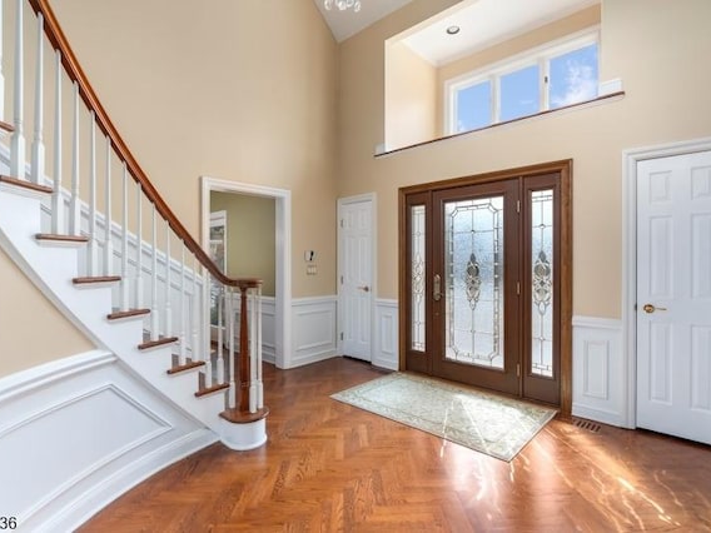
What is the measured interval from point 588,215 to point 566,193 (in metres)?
0.26

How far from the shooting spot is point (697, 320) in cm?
262

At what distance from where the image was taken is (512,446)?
2578 millimetres

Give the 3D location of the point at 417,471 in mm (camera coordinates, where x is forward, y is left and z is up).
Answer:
(2289, -386, -1278)

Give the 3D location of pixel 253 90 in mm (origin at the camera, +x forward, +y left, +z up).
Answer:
(4028, 1127, 1939)

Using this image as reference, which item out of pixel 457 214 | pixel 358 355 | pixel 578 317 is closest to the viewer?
pixel 578 317

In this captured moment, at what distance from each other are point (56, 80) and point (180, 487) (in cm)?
213

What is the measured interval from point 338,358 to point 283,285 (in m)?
1.26

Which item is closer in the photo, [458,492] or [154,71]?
[458,492]

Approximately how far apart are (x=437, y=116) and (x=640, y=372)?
152 inches

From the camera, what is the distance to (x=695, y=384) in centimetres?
263

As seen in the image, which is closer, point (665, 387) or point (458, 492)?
point (458, 492)

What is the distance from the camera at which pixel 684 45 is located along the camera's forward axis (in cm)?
266

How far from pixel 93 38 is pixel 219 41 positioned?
3.88ft

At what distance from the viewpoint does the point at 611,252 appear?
294cm

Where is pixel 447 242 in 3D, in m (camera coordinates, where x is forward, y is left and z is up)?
(3.96, -0.99, 0.26)

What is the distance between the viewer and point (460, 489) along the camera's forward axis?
2.10 meters

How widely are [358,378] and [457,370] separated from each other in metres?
1.07

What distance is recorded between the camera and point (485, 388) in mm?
3676

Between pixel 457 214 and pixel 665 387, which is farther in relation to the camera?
pixel 457 214

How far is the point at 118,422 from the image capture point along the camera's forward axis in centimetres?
199

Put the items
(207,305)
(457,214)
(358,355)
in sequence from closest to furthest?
(207,305) < (457,214) < (358,355)

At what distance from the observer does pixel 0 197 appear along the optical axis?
1.36 m
